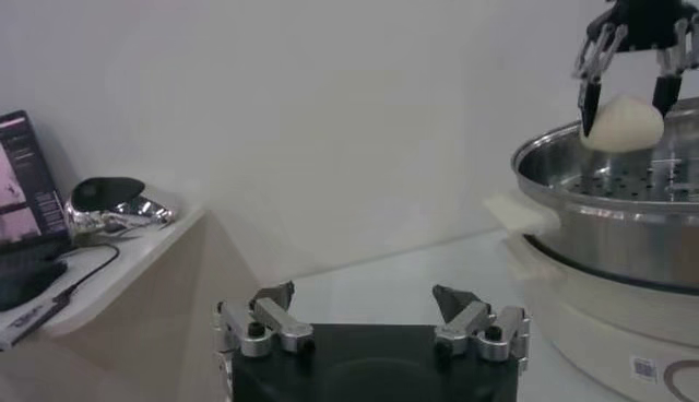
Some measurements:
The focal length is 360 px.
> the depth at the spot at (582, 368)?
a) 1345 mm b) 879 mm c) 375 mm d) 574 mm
c)
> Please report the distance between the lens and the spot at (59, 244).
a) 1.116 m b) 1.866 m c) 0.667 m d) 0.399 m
c)
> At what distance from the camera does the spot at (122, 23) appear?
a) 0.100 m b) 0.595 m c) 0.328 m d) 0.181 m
b)
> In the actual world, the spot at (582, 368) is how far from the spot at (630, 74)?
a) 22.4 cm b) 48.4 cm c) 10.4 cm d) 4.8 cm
b)
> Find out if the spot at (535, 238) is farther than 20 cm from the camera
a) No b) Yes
b)
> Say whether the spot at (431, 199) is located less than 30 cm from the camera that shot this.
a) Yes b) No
b)
